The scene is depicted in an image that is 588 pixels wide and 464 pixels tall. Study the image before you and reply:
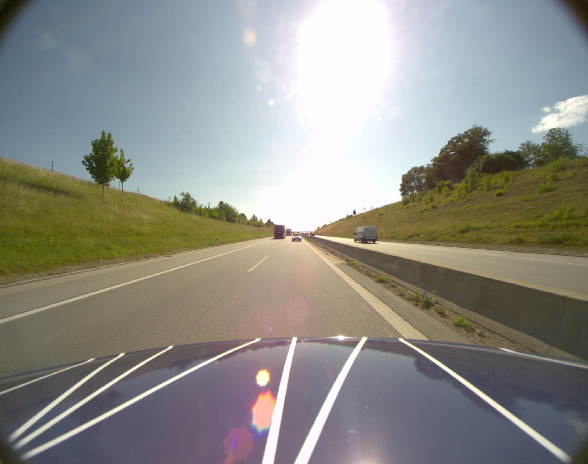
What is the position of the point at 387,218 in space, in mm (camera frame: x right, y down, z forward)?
(30336, -5382, 68092)

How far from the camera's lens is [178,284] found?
7.18m

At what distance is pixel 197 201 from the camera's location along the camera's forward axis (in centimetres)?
4371

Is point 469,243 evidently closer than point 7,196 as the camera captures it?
No

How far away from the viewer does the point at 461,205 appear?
38003 mm

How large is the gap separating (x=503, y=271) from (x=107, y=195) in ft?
119

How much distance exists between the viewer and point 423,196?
73.0 m

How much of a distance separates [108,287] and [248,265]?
216 inches

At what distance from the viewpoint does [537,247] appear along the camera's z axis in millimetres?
15525

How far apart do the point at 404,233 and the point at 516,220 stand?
1718 centimetres

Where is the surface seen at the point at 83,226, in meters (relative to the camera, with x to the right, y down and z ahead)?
(-14.43, -0.53, 14.09)

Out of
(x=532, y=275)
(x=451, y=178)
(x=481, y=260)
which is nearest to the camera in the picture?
(x=532, y=275)

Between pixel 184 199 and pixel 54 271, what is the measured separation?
35.7m

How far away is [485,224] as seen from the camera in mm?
23563

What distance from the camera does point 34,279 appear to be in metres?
8.24

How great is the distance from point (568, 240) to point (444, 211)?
27211mm

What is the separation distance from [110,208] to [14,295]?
16.7 meters

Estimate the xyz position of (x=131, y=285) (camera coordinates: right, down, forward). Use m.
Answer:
(-5.64, 1.77, 7.12)

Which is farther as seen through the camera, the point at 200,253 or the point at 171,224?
the point at 171,224

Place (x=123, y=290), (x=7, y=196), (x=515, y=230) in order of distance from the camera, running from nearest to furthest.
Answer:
(x=123, y=290) → (x=7, y=196) → (x=515, y=230)

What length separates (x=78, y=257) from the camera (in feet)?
36.5

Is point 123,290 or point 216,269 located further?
point 216,269

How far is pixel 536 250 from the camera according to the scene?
1471 cm
